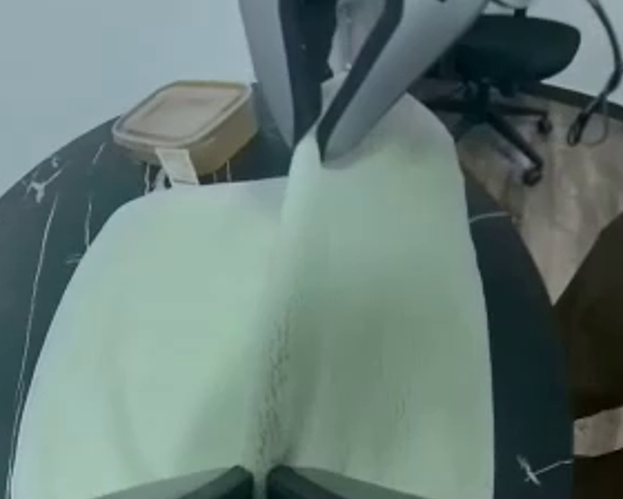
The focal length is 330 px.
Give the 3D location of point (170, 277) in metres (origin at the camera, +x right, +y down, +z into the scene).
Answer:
(-0.110, 0.020, 0.247)

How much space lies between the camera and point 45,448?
0.17 m

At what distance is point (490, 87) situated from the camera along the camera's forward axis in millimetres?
1265

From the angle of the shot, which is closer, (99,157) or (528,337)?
(528,337)

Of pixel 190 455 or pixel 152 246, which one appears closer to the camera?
pixel 190 455

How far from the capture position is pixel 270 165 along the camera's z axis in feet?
1.04

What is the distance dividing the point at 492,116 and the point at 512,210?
0.40 meters

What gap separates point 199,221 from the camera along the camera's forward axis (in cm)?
27.8

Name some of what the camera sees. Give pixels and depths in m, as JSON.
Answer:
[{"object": "towel", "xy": [176, 344], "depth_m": 0.211}]

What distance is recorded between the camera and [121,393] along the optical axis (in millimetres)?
192

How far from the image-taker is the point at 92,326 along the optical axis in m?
0.23

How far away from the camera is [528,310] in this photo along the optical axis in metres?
0.20

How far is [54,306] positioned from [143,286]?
0.364ft

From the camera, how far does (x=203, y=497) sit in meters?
0.07

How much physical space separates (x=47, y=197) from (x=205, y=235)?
302 millimetres

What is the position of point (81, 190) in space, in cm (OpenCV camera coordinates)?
(-28.6, -8.5, 36.8)

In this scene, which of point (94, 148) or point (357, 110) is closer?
point (357, 110)

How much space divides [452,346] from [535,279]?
0.268ft
